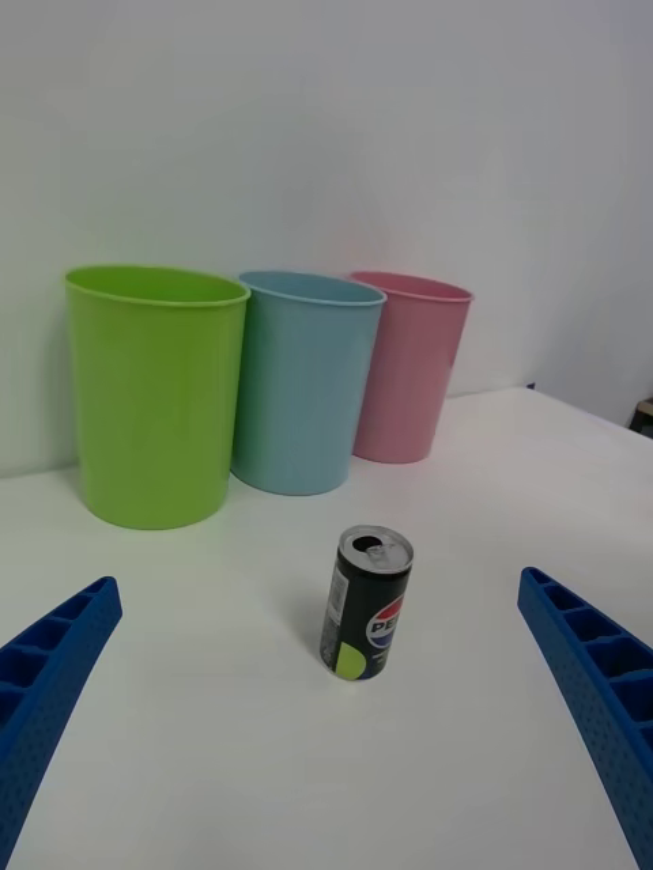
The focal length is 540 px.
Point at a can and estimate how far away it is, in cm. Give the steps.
Pixel: (365, 601)
Endpoints: (351, 680), (380, 526)
Apparent size = sqrt((380 - 351)^2 + (680 - 526)^2) = 157 px
Actual size: about 11.3 cm
Depth = focal length * actual size / apparent size = 540 * 11.3 / 157 = 38.9 cm
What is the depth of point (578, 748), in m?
0.360
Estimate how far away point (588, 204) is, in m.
0.973
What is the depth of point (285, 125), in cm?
58.9
